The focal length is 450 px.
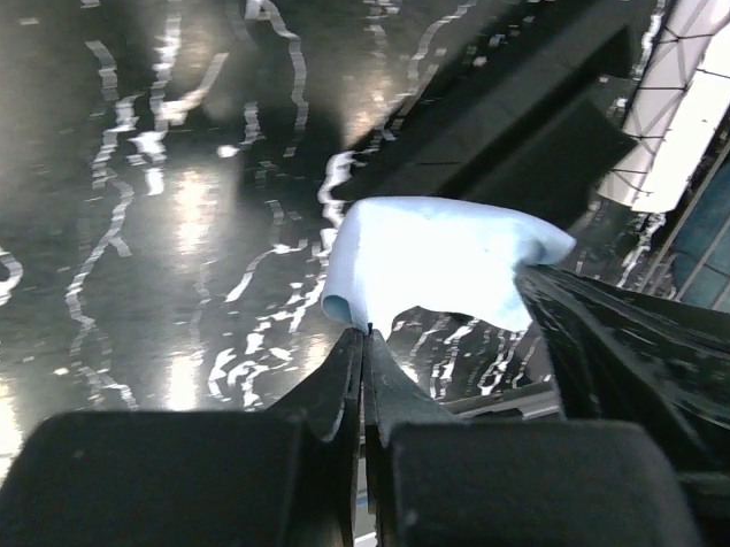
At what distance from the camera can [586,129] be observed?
0.275 metres

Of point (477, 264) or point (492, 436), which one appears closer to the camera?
point (492, 436)

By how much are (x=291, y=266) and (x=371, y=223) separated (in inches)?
3.71

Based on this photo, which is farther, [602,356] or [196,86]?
[196,86]

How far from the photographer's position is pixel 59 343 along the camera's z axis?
0.206 m

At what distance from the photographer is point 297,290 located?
252 millimetres

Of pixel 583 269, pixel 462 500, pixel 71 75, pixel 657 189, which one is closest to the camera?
pixel 462 500

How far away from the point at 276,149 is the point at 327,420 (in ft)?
0.519

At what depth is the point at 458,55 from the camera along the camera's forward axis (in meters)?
0.223

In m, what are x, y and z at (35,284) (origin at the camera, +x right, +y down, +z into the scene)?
(-0.140, 0.005, 0.189)

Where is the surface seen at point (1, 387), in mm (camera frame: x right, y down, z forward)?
(-167, 53, 204)

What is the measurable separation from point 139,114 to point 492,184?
18.7cm

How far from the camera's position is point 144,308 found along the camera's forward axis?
21.6 centimetres

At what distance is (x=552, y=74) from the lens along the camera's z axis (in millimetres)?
216

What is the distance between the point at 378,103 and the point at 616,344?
151 mm

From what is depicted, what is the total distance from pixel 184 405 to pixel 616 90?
1.084 ft

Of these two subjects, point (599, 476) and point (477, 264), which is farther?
point (477, 264)

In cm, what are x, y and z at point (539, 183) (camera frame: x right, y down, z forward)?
(10.7, -5.5, 27.3)

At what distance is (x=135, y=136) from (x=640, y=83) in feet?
0.997

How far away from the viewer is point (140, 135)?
0.585ft

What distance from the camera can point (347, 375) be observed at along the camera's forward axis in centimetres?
9.9

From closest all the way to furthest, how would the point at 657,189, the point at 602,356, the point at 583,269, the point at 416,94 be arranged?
the point at 602,356 → the point at 416,94 → the point at 657,189 → the point at 583,269

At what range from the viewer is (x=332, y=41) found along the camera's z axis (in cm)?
19.3
